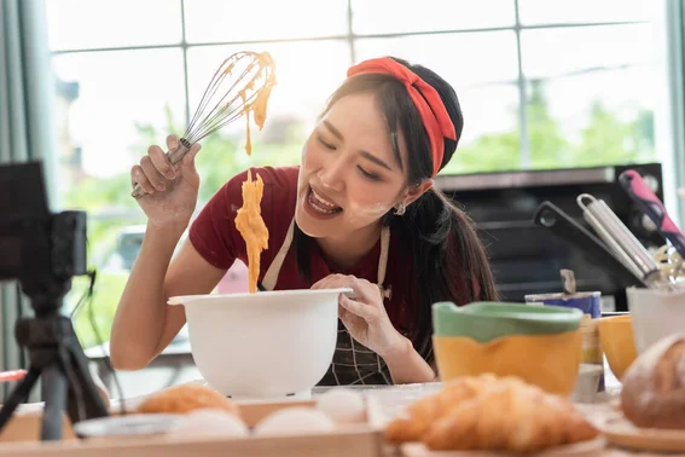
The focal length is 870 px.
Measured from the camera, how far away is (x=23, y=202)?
2.10ft

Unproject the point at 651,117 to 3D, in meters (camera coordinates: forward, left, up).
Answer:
(3.86, -1.38, 0.49)

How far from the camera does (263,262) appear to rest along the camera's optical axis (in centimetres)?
156

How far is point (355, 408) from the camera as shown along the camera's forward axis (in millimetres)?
630

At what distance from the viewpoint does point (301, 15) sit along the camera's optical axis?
12.4ft

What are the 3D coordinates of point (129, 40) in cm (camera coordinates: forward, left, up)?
(386, 95, 84)

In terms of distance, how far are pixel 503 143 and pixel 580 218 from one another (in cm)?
148

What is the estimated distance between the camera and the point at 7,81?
3429mm

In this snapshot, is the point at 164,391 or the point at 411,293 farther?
the point at 411,293

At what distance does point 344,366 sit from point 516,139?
2646 millimetres

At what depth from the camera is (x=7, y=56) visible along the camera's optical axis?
3.42 meters

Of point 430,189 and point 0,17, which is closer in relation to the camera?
point 430,189

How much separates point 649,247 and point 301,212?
1.39m

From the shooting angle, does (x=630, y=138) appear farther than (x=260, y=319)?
Yes

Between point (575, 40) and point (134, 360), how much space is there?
118 inches

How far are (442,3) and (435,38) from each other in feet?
0.54

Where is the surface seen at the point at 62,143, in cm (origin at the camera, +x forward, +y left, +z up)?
(382, 124, 38)

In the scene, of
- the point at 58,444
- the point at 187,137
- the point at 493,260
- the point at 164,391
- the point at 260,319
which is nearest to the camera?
the point at 58,444

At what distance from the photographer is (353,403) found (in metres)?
0.63

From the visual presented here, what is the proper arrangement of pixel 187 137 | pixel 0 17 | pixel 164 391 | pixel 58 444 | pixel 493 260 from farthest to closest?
pixel 0 17 > pixel 493 260 > pixel 187 137 > pixel 164 391 > pixel 58 444

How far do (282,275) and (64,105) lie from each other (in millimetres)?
2650

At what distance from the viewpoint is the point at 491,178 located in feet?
8.52

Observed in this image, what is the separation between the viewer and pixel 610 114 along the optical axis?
3910 millimetres
